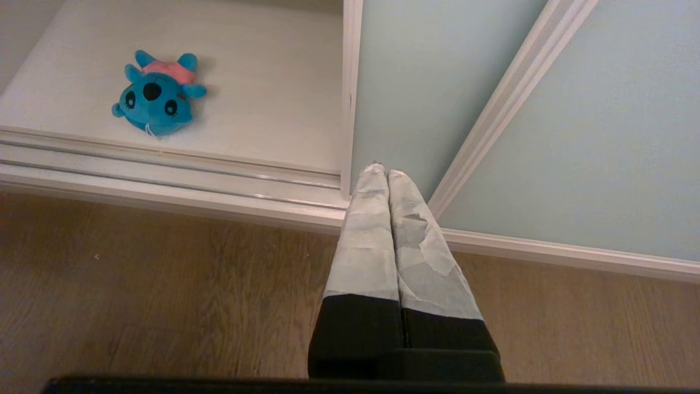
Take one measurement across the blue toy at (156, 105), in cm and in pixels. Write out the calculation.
Actual span ~ 14.8 cm
Edge pixels: (148, 133), (171, 61)
Span in the image = sqrt((171 - 148)**2 + (133 - 61)**2) = 76 px
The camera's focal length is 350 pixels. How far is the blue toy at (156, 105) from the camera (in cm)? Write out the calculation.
Distance = focal length * actual span / span in the image = 350 * 14.8 / 76 = 68.2 cm
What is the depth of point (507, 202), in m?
0.51
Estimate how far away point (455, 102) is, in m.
0.39
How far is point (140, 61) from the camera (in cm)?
67.0
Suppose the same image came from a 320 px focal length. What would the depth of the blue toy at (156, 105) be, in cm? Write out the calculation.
Distance = focal length * actual span / span in the image = 320 * 14.8 / 76 = 62.3 cm
